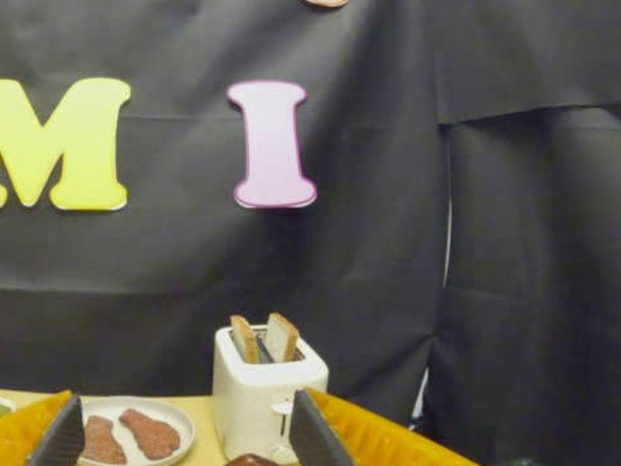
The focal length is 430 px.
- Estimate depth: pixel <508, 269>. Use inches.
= 33
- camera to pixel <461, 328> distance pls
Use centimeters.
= 94
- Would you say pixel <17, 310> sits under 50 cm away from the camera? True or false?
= False.
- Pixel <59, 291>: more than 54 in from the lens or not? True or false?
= False.
